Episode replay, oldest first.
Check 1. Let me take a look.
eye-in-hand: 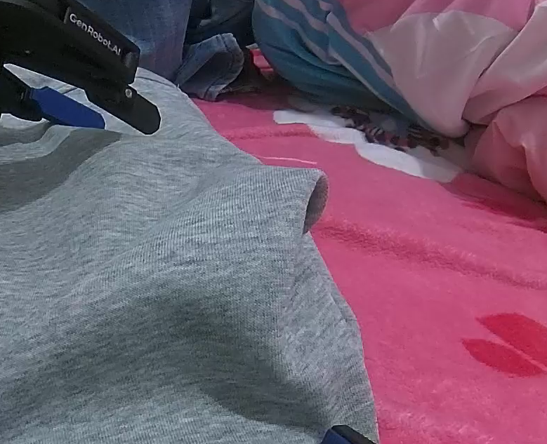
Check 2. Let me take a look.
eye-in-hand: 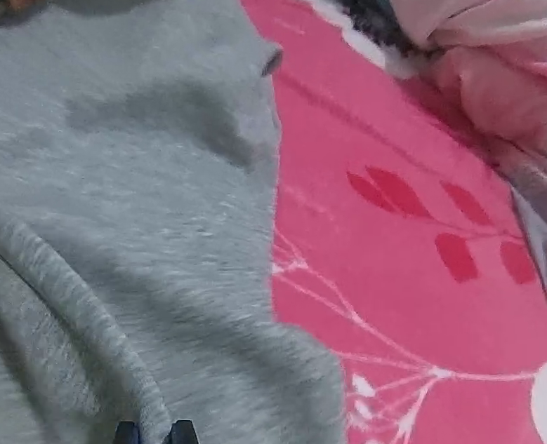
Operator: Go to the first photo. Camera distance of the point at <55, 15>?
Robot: 19.2 centimetres.
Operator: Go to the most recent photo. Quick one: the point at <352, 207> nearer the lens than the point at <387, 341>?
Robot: no
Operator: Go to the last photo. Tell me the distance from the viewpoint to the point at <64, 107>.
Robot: Roughly 28.4 centimetres.
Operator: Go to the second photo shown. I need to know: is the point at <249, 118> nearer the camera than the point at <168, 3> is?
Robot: yes
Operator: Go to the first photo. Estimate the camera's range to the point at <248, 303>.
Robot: Depth: 13.7 centimetres.
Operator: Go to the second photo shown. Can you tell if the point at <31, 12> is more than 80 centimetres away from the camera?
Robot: no
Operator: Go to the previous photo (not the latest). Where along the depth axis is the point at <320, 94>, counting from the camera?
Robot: 54.4 centimetres or so.
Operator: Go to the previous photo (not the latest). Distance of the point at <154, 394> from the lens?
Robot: Around 13.5 centimetres.
